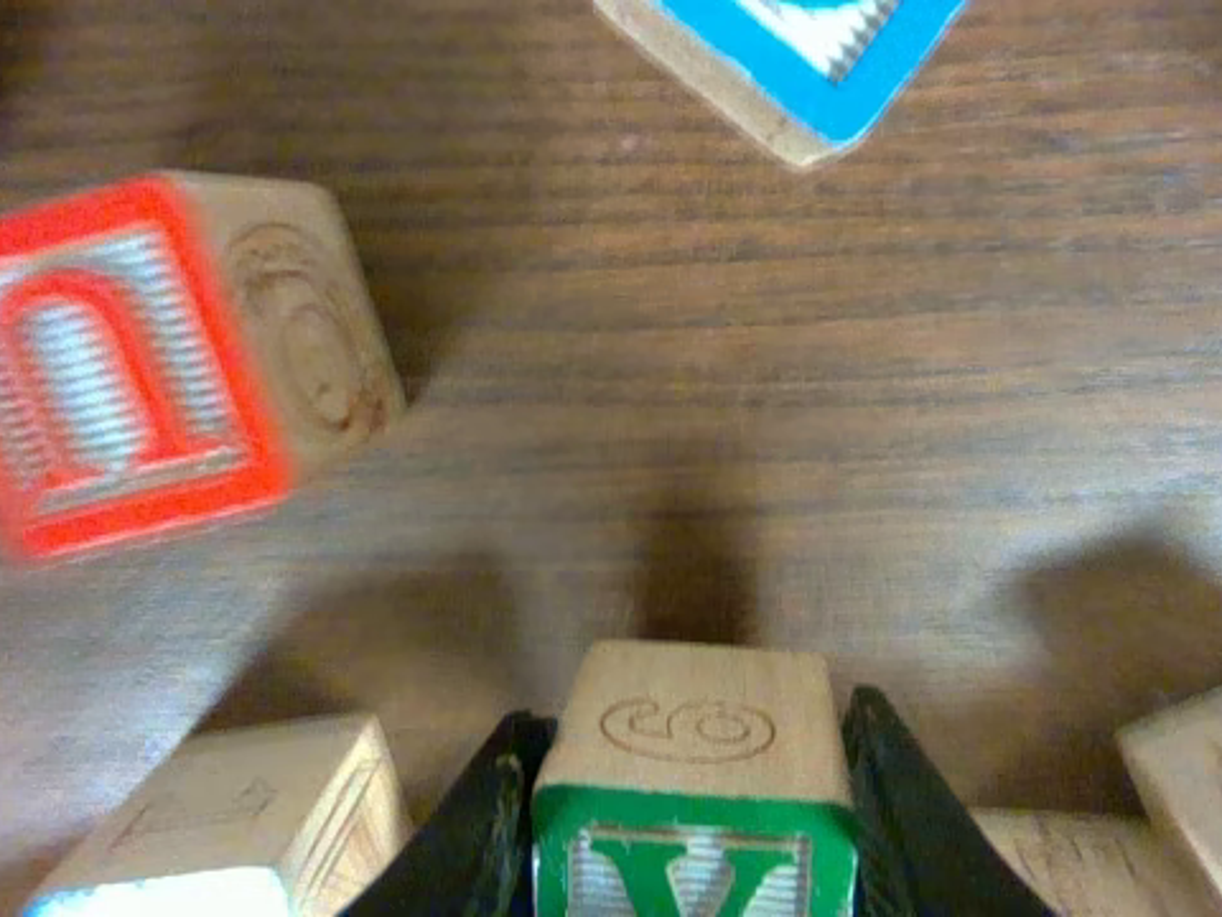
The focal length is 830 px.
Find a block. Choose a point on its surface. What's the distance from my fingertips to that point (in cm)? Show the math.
Where the fingertips would meet: at (667, 754), depth ≈ 9.5 cm
Block: at (693, 818), depth ≈ 7.8 cm
Ahead = object depth − fingertip depth = 7.8 − 9.5 = -1.7 cm
Right of the fingertips ≈ 0.3 cm
Down from the fingertips ≈ 0.0 cm
Distance = √(ahead² + right² + down²) = √((-1.7)² + 0.3² + 0.0²) = 1.7 cm
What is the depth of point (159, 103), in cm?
9.9
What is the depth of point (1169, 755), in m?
0.11
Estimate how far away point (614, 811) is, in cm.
7.8
